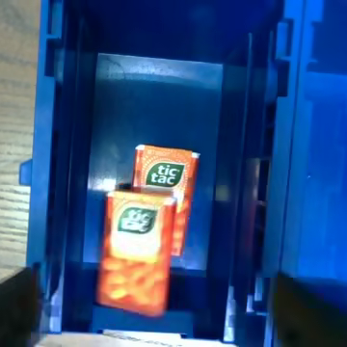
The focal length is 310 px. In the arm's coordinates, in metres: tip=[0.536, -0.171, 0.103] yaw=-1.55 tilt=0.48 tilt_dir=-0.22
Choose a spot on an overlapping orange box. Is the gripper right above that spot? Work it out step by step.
Overlapping orange box: pixel (133, 253)
Where the gripper would land: (141, 246)
Offset right in the picture ≈ -0.003 m
Offset up in the picture ≈ -0.003 m
Picture right, in the arm's axes = (cos(yaw), sin(yaw)) = (cos(-1.55), sin(-1.55)) = (0.021, -1.000)
Picture up, in the arm's axes = (-sin(yaw), cos(yaw)) = (1.000, 0.021)
Move = offset right × picture right + offset up × picture up = -0.003 × (0.021, -1.000) + (-0.003) × (1.000, 0.021) = (-0.003, 0.003) m
New position = tip + move = (0.536, -0.171) + (-0.003, 0.003) = (0.533, -0.168) m
Length of the move = √((-0.003)² + 0.003²) = 0.004 m
Lined up (within 0.02 m)? 0.004 < 0.02, so yes
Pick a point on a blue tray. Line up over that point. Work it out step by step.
Blue tray: pixel (49, 144)
Where the gripper would land: (141, 246)
Offset right in the picture ≈ -0.034 m
Offset up in the picture ≈ 0.046 m
Picture right, in the arm's axes = (cos(yaw), sin(yaw)) = (cos(-1.55), sin(-1.55)) = (0.021, -1.000)
Picture up, in the arm's axes = (-sin(yaw), cos(yaw)) = (1.000, 0.021)
Move = offset right × picture right + offset up × picture up = -0.034 × (0.021, -1.000) + 0.046 × (1.000, 0.021) = (0.045, 0.035) m
New position = tip + move = (0.536, -0.171) + (0.045, 0.035) = (0.581, -0.136) m
Length of the move = √(0.045² + 0.035²) = 0.057 m
Lined up before the move (within 0.02 m)? 0.057 ≥ 0.02, so no
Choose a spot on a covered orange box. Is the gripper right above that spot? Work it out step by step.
Covered orange box: pixel (169, 174)
Where the gripper would land: (141, 246)
Offset right in the picture ≈ 0.016 m
Offset up in the picture ≈ 0.037 m
Picture right, in the arm's axes = (cos(yaw), sin(yaw)) = (cos(-1.55), sin(-1.55)) = (0.021, -1.000)
Picture up, in the arm's axes = (-sin(yaw), cos(yaw)) = (1.000, 0.021)
Move = offset right × picture right + offset up × picture up = 0.016 × (0.021, -1.000) + 0.037 × (1.000, 0.021) = (0.037, -0.015) m
New position = tip + move = (0.536, -0.171) + (0.037, -0.015) = (0.573, -0.186) m
Length of the move = √(0.037² + (-0.015)²) = 0.040 m
Lined up (within 0.02 m)? 0.040 ≥ 0.02, so no
